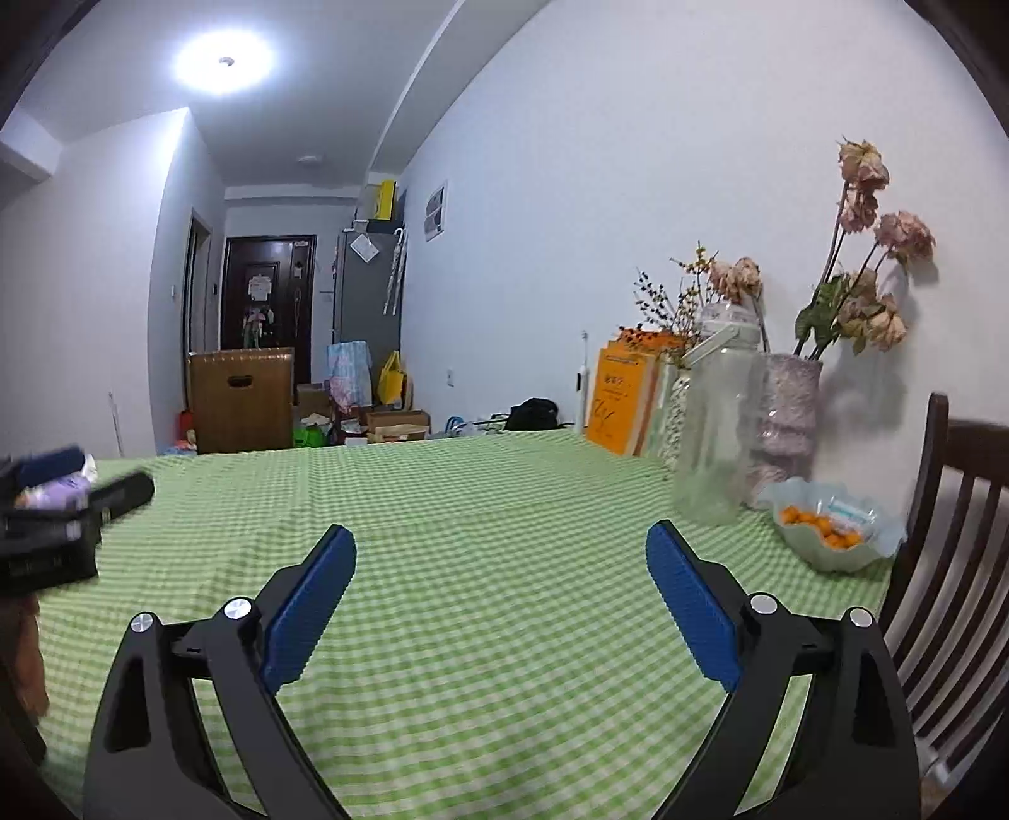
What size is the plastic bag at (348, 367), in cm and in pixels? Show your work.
True span ≈ 45.9 cm
Endpoints: (347, 341), (352, 407)
Span in pixels = √((352 − 347)² + (407 − 341)²) = 66 px
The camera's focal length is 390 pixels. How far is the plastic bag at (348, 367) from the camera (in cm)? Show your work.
Distance from the camera = focal length × true span / span in pixels = 390 × 45.9 / 66 = 271.2 cm
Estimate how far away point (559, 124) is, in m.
1.04
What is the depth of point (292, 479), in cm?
52.9
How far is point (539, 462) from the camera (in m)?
0.70
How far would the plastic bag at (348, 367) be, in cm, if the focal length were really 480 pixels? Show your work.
Distance from the camera = focal length × true span / span in pixels = 480 × 45.9 / 66 = 333.8 cm
